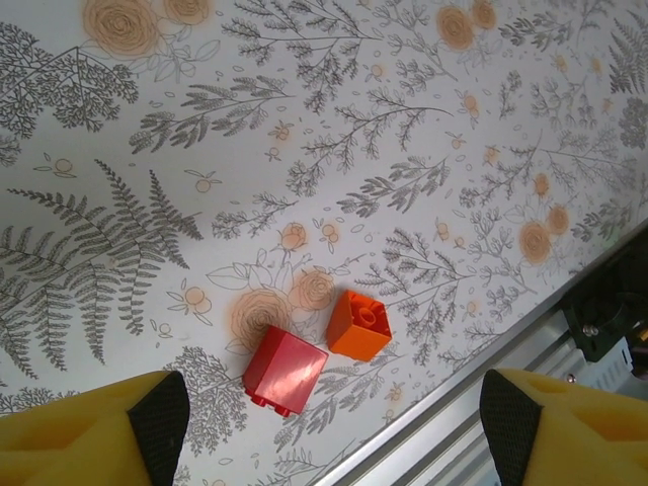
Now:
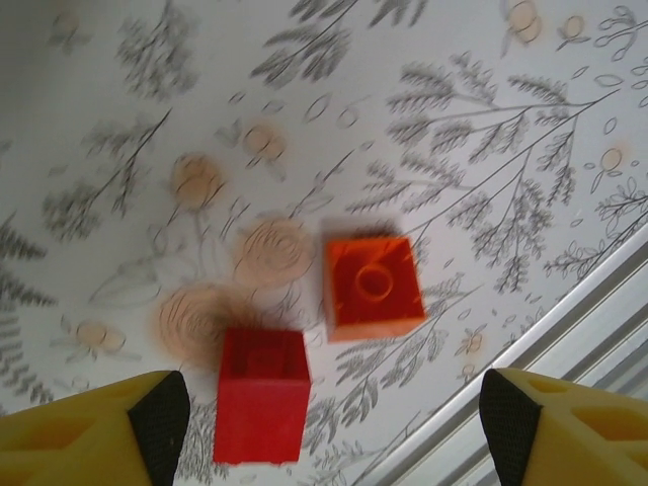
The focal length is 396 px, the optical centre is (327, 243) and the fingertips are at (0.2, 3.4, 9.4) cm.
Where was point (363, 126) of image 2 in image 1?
[373, 244]
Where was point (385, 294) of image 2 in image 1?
[372, 322]
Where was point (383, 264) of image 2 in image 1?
[371, 310]
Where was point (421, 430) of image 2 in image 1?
[353, 458]
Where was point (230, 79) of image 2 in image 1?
[327, 200]
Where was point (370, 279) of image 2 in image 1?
[365, 313]
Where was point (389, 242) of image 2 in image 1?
[374, 302]
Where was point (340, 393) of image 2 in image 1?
[314, 402]
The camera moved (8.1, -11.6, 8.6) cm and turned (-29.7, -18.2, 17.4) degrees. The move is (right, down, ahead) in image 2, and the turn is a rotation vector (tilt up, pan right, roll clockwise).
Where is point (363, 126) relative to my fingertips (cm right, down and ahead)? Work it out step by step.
In image 1: (373, 244)
Lens distortion: small
Without the rotation = (373, 244) rotated by (29.7, 18.2, -17.4) degrees = (492, -35)
Parallax in y = -35 − 126 = -161 px
Pixels from centre = -35 − 243 = -278 px
Depth = (focal length × move down − pixels from centre × move ahead) ÷ parallax = (396 × (-11.6) − (-278) × 8.6) ÷ (-161) = (-4593.6 − (-2390.8)) ÷ (-161) = -2202.8 ÷ (-161) = 13.7 cm
Right of the camera = (x − centre x) × depth ÷ focal length = (363 − 327) × 13.7 ÷ 396 = 1.2 cm
Down from the camera = (y − centre y) × depth ÷ focal length = (126 − 243) × 13.7 ÷ 396 = -4.0 cm
Offset = (right, down, depth) − fingertips = (1.2, -4.0, 13.7) − (0.2, 3.4, 9.4) = (1.0, -7.4, 4.3) cm
Between the fingers? no
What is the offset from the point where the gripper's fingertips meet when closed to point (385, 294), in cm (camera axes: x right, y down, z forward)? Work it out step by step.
In image 1: (372, 322)
Lens distortion: small
Without the rotation = (372, 322) rotated by (29.7, 18.2, -17.4) degrees = (507, 68)
Parallax in y = 68 − 294 = -226 px
Pixels from centre = 68 − 243 = -175 px
Depth = (focal length × move down − pixels from centre × move ahead) ÷ parallax = (396 × (-11.6) − (-175) × 8.6) ÷ (-226) = (-4593.6 − (-1505)) ÷ (-226) = -3088.6 ÷ (-226) = 13.7 cm
Right of the camera = (x − centre x) × depth ÷ focal length = (385 − 327) × 13.7 ÷ 396 = 2.0 cm
Down from the camera = (y − centre y) × depth ÷ focal length = (294 − 243) × 13.7 ÷ 396 = 1.8 cm
Offset = (right, down, depth) − fingertips = (2.0, 1.8, 13.7) − (0.2, 3.4, 9.4) = (1.8, -1.6, 4.3) cm
Between the fingers? no
